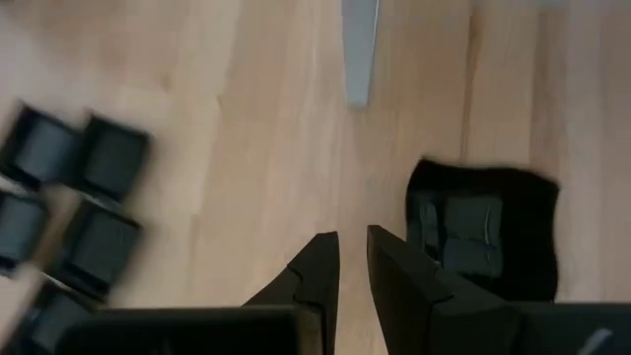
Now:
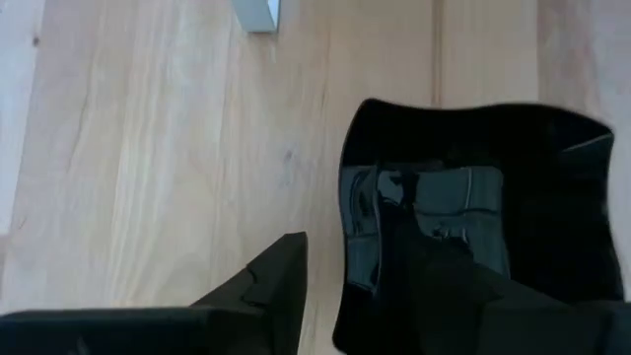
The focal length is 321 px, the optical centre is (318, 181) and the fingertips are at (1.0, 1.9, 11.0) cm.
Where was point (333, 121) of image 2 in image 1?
[398, 164]
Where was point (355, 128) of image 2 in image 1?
[414, 178]
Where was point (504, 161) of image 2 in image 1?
[502, 195]
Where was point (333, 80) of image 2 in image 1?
[400, 139]
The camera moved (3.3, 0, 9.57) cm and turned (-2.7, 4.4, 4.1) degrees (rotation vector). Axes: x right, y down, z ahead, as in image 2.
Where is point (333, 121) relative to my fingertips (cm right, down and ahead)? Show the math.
Match in image 1: (398, 164)
Lens distortion: small
Without the rotation = (398, 164) rotated by (2.7, -4.4, -4.1) degrees = (371, 144)
Disparity in x = 371 - 333 = 38 px
Pixels from centre = 371 - 318 = 53 px
Depth = (focal length * move right - pixels from centre * move ahead) / disparity = (321 * 3.3 - 53 * 9.57) / 38 = (1059.3 - 507.21) / 38 = 552.09 / 38 = 14.5 cm
Right of the camera = (x - centre x) * depth / focal length = (333 - 318) * 14.5 / 321 = 0.7 cm
Down from the camera = (y - centre y) * depth / focal length = (121 - 181) * 14.5 / 321 = -2.7 cm
Offset = (right, down, depth) - fingertips = (0.7, -2.7, 14.5) - (1.0, 1.9, 11.0) = (-0.3, -4.6, 3.5) cm
Is that point where the fingertips would close? no
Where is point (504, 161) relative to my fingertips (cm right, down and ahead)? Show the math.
Match in image 1: (502, 195)
Lens distortion: small
Without the rotation = (502, 195) rotated by (2.7, -4.4, -4.1) degrees = (471, 168)
Disparity in x = 471 - 504 = -33 px
Pixels from centre = 471 - 318 = 153 px
Depth = (focal length * move right - pixels from centre * move ahead) / disparity = (321 * 3.3 - 153 * 9.57) / (-33) = (1059.3 - 1464.21) / (-33) = -404.91 / (-33) = 12.3 cm
Right of the camera = (x - centre x) * depth / focal length = (504 - 318) * 12.3 / 321 = 7.1 cm
Down from the camera = (y - centre y) * depth / focal length = (161 - 181) * 12.3 / 321 = -0.8 cm
Offset = (right, down, depth) - fingertips = (7.1, -0.8, 12.3) - (1.0, 1.9, 11.0) = (6.1, -2.7, 1.3) cm
Is that point where the fingertips would close? no
